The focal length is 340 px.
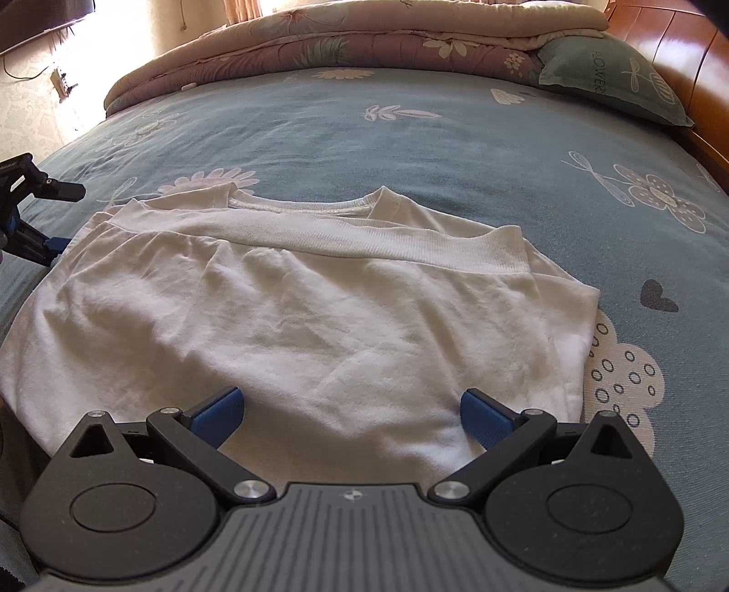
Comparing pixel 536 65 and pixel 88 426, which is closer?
pixel 88 426

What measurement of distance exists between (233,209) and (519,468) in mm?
275

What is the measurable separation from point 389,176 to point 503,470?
0.288m

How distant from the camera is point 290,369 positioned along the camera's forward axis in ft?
0.520

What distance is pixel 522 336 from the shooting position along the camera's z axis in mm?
160

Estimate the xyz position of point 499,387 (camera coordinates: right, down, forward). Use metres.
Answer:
(0.069, 0.035, 0.146)

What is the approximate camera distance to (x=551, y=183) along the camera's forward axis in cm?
28.7

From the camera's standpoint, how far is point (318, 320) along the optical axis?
17.5cm

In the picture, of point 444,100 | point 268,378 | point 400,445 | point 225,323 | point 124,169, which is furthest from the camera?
point 444,100

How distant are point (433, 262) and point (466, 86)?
1.991 ft

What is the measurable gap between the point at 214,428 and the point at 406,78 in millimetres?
775

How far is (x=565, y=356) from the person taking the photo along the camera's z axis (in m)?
0.152

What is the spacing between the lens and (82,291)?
0.210 m

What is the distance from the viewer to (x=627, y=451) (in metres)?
0.058

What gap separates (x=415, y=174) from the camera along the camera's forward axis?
0.300 m

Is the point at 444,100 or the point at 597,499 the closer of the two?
the point at 597,499

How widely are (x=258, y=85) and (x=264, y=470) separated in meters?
0.855

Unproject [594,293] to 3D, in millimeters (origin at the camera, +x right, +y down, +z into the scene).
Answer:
(157, -13, 180)

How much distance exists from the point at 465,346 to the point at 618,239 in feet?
0.681

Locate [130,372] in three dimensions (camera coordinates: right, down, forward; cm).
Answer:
(-13.5, 3.6, 17.2)

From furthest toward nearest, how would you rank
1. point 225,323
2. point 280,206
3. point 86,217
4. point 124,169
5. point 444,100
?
point 444,100 → point 124,169 → point 86,217 → point 280,206 → point 225,323

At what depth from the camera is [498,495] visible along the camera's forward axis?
5.2 centimetres

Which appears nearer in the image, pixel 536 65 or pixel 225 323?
pixel 225 323
